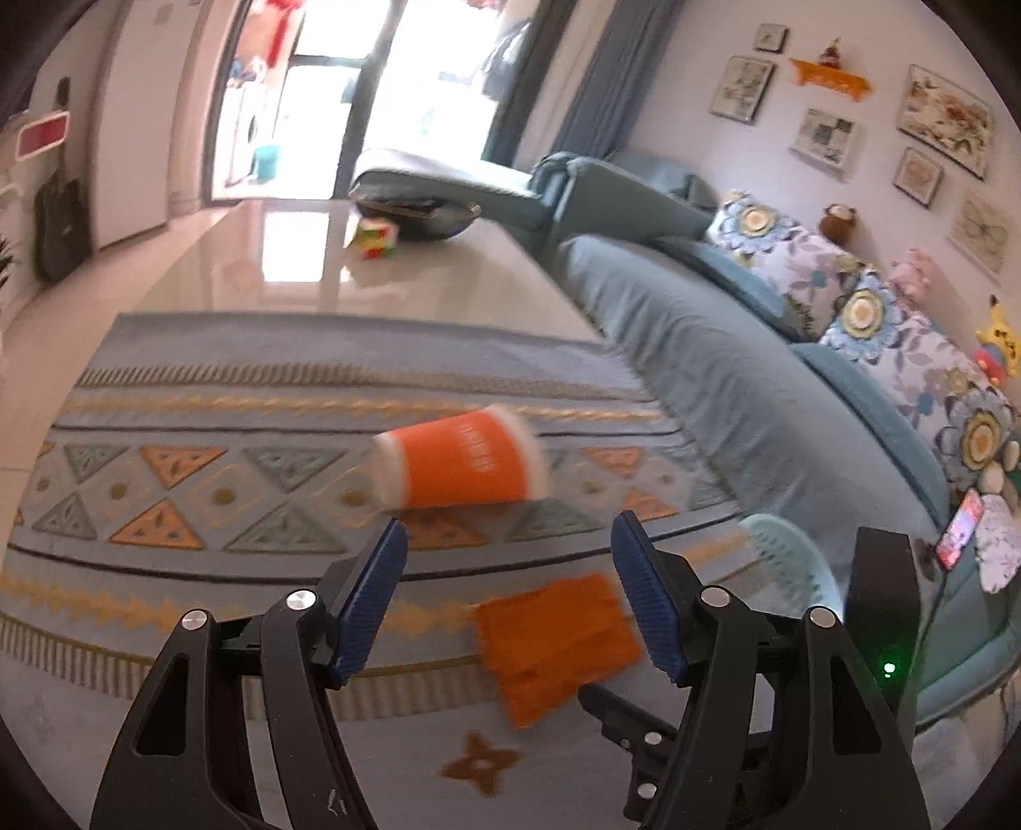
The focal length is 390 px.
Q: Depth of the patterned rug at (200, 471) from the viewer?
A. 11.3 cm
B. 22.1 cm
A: B.
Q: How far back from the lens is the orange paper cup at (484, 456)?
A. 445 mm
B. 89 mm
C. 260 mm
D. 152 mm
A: C.
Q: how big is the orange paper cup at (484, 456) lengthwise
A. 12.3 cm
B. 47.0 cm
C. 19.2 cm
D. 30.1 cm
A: A.
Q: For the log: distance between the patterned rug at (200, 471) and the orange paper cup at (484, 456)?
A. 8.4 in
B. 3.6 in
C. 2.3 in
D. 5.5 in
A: A.
